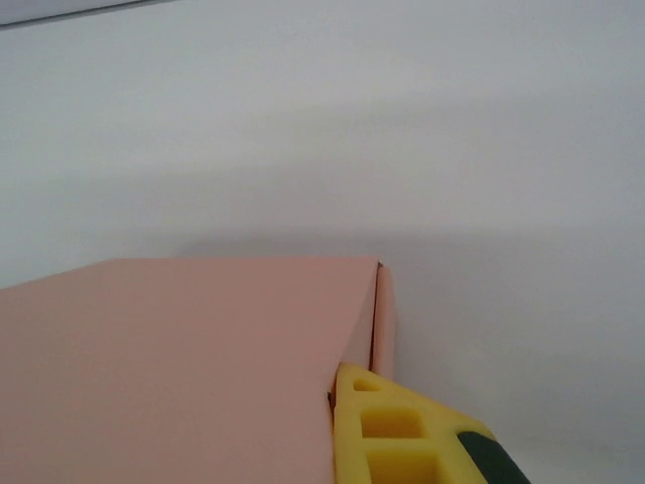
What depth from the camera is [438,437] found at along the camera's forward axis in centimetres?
6.3

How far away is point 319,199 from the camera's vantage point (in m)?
0.233

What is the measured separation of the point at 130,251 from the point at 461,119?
219mm

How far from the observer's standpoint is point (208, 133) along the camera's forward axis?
28.1 cm

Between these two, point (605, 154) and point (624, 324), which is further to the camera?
point (605, 154)

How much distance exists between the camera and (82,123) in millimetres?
320

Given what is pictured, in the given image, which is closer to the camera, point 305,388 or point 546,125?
point 305,388

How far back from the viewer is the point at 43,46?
15.62 inches

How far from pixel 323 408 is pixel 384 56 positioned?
26.6 cm

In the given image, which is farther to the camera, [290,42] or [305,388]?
[290,42]

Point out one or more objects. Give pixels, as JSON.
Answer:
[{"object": "flat pink panel", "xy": [171, 363]}]

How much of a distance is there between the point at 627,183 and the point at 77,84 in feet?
1.379

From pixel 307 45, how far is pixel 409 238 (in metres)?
0.187

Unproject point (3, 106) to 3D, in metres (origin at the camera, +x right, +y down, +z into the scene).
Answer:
(-0.296, -0.124, 0.359)

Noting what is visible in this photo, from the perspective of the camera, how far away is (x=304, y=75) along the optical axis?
0.289m

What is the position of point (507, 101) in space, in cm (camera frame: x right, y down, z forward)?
(11.1, -8.5, 23.7)

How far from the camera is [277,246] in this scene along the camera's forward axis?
0.223m

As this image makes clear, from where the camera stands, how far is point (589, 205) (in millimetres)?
195
